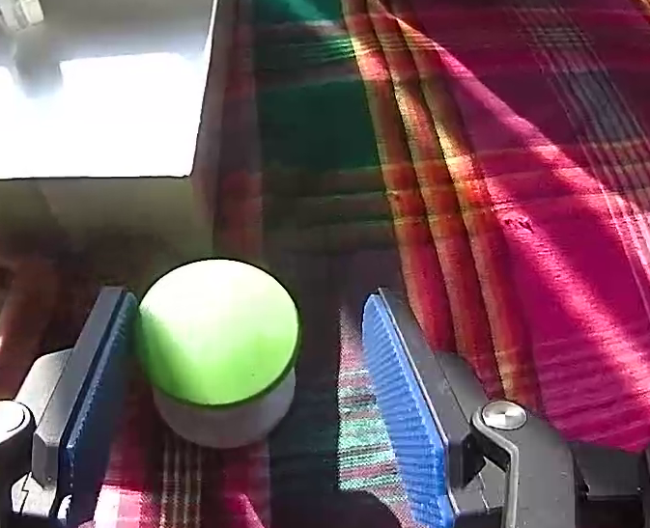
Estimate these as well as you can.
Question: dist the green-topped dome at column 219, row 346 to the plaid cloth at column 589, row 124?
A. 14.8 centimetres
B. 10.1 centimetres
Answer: A. 14.8 centimetres

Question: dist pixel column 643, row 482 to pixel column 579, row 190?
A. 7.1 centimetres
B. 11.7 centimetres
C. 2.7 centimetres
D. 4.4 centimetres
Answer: B. 11.7 centimetres

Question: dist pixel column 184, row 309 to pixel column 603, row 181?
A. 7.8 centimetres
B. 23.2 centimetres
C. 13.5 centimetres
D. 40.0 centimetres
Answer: C. 13.5 centimetres

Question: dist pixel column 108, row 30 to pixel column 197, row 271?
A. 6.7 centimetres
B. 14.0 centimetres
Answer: B. 14.0 centimetres

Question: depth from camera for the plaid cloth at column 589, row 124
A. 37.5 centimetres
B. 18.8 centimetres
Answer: B. 18.8 centimetres

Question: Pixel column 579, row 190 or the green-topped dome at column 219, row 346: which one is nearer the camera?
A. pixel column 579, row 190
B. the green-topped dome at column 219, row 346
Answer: B. the green-topped dome at column 219, row 346

